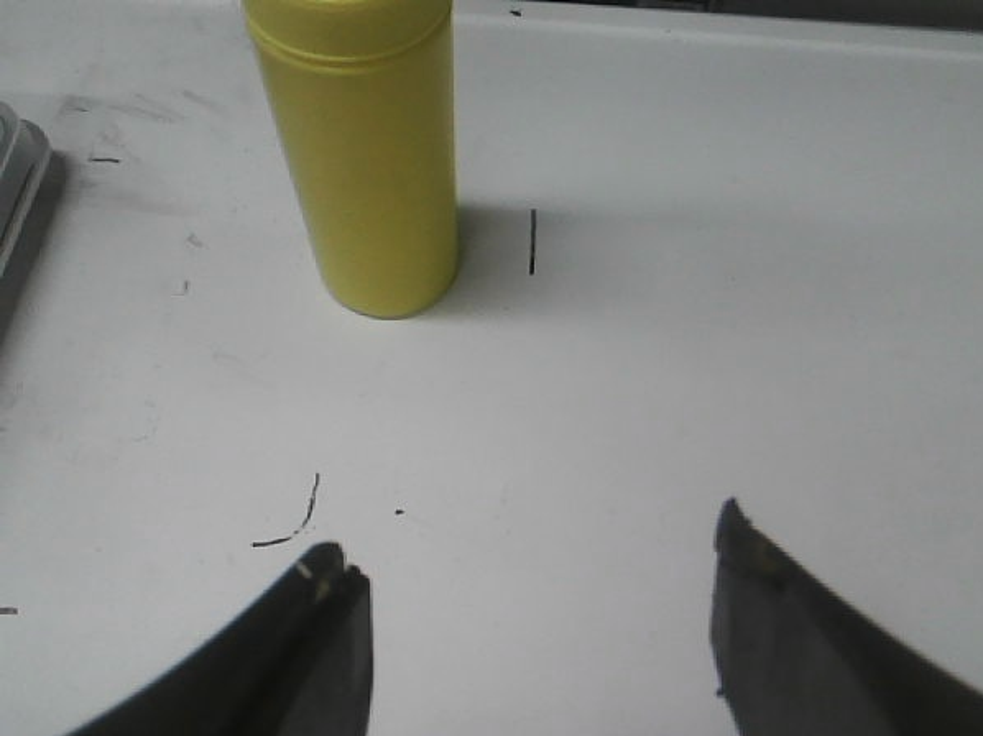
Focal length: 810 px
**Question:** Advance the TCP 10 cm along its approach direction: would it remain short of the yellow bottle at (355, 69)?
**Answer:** yes

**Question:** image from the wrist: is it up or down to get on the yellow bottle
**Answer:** up

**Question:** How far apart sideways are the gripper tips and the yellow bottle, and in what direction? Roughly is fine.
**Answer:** left 5 cm

